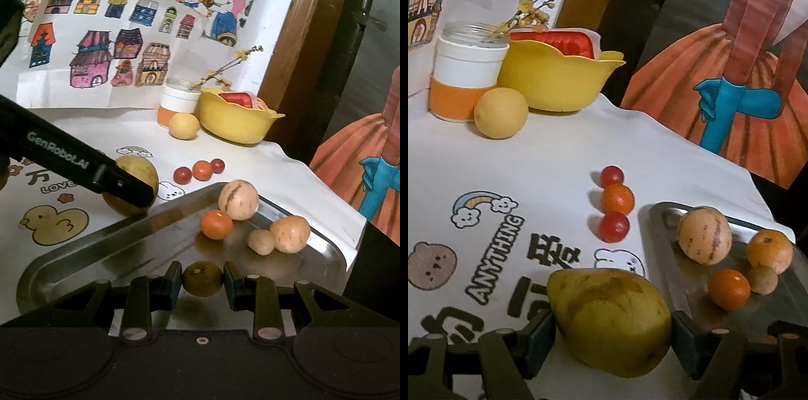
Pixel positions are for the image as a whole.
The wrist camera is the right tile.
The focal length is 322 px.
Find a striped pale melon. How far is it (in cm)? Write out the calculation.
Position in the image: (704, 235)
Edge pixels: (694, 208), (714, 264)
Apparent size = sqrt((714 - 694)^2 + (264 - 208)^2) = 59 px
Physical size: about 5.0 cm
Depth = focal length * physical size / apparent size = 322 * 5.0 / 59 = 27.3 cm
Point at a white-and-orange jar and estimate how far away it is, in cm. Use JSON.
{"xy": [466, 74], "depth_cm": 28.0}
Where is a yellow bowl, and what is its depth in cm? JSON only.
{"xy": [557, 78], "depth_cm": 35.7}
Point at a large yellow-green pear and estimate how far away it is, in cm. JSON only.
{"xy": [612, 320], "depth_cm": 12.8}
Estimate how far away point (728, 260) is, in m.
0.29
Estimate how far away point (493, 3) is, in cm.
34.3
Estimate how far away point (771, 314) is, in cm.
24.9
